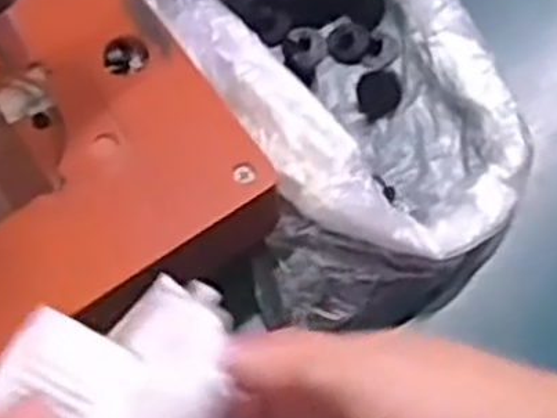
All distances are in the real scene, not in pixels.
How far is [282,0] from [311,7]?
0.046ft

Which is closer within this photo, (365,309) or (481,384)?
(481,384)

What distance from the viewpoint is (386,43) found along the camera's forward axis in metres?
0.450

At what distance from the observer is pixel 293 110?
14.82 inches

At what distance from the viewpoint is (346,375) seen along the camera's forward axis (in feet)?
0.839

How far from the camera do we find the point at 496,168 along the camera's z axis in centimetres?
40.6

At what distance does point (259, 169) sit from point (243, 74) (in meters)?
0.050

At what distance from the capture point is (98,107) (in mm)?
361

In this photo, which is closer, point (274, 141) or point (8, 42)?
point (8, 42)

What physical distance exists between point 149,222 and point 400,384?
4.93 inches

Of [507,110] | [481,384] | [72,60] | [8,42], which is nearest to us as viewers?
[481,384]

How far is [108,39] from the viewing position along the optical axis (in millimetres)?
371

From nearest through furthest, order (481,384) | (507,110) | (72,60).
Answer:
(481,384)
(72,60)
(507,110)

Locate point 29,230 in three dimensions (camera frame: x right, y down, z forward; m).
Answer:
(-0.087, 0.007, 0.344)

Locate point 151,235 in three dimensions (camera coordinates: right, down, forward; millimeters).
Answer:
(-44, 9, 345)

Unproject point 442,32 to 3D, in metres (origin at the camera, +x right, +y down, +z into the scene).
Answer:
(0.074, -0.079, 0.436)

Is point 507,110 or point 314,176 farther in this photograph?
point 507,110

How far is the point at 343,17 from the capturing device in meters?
0.453

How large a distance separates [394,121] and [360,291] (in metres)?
0.091

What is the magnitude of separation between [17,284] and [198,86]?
0.096m

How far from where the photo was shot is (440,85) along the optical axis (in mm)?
433

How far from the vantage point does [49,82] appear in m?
0.369

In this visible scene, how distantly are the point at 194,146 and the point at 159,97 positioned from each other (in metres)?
0.024
